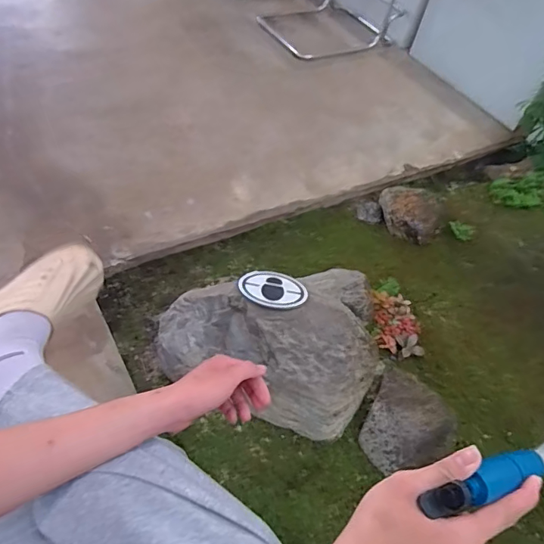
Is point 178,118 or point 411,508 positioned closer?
point 411,508

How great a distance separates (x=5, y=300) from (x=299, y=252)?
1.035 metres

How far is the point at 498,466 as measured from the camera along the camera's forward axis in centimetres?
40.1

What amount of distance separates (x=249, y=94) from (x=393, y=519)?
1.903 metres

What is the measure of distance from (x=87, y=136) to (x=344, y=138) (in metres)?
0.991

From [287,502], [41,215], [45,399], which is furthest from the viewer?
[41,215]

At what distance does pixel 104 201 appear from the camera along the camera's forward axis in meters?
1.452

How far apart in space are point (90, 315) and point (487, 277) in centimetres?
118.8

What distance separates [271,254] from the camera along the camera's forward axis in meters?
1.512

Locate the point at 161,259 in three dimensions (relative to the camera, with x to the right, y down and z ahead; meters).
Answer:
(-0.340, -0.039, 1.416)

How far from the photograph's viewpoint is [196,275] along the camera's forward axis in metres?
1.412

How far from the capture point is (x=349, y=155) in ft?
5.992

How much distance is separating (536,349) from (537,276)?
0.840ft

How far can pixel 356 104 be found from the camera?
205.6 cm

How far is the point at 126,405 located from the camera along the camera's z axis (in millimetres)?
483

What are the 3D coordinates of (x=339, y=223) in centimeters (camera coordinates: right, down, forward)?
(23.3, -16.7, 161.7)

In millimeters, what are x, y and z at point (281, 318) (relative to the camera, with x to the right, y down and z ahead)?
(23, 112, 1120)

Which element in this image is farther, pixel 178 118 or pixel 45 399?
pixel 178 118

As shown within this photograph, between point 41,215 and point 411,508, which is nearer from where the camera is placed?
point 411,508

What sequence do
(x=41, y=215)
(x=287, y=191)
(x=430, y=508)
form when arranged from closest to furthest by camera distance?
(x=430, y=508)
(x=41, y=215)
(x=287, y=191)

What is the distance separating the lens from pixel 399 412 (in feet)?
3.521

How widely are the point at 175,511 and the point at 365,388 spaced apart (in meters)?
0.807

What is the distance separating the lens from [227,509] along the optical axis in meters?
0.447
